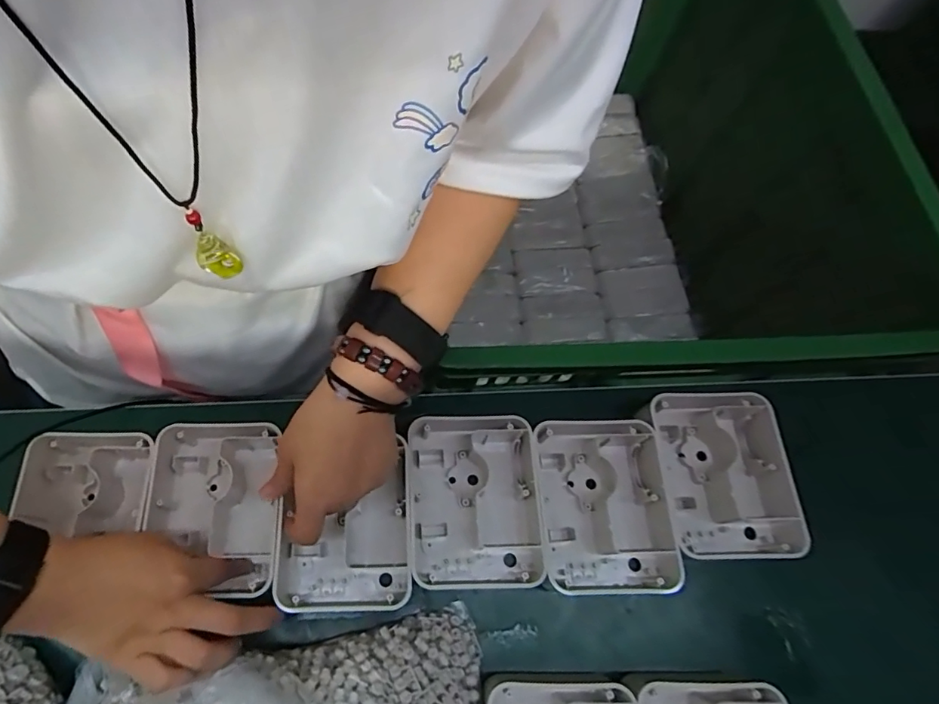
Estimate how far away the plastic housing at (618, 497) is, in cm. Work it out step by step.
Edge pixels: (608, 421), (608, 594)
True size ~ 13.7 cm
Size in pixels = 594 - 421 = 173 px
Focal length ~ 510 px
Distance = focal length * true size / size in pixels = 510 * 13.7 / 173 = 40.4 cm
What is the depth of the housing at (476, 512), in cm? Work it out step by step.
Edge pixels: (475, 416), (475, 588)
True size ~ 13.7 cm
Size in pixels = 588 - 416 = 172 px
Distance = focal length * true size / size in pixels = 510 * 13.7 / 172 = 40.6 cm
